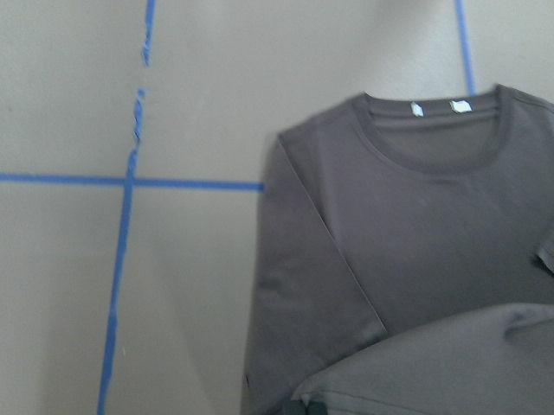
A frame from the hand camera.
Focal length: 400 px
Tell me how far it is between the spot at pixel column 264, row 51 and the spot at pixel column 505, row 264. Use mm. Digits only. 369
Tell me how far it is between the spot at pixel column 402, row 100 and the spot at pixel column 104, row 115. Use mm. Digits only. 350
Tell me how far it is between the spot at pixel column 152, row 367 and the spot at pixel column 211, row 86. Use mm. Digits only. 315
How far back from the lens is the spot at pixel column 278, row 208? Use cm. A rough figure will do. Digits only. 44
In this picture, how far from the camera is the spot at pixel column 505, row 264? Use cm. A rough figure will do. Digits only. 44
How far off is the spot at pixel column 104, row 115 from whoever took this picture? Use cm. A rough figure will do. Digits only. 46
